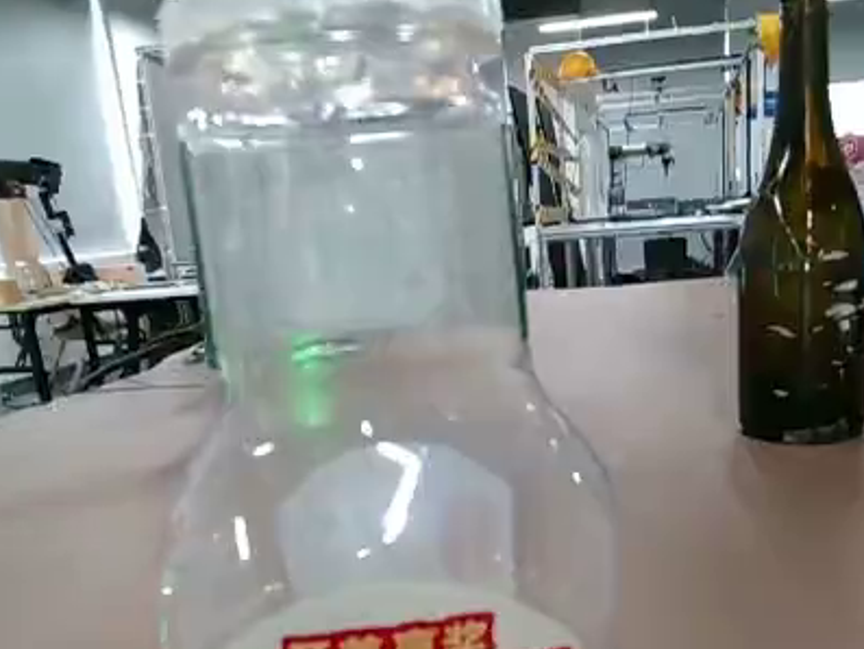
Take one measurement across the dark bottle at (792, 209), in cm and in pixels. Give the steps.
True span: about 6.8 cm
Endpoints: (751, 209), (860, 209)
Span in pixels = 860 - 751 = 109 px
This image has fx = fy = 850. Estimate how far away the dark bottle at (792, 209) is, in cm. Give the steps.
Distance from the camera = focal length * true span / span in pixels = 850 * 6.8 / 109 = 53.0 cm
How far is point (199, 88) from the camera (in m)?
0.103
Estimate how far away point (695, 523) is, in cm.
44.7
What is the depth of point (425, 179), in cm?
10.6
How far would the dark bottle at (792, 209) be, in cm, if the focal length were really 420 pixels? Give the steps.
Distance from the camera = focal length * true span / span in pixels = 420 * 6.8 / 109 = 26.2 cm
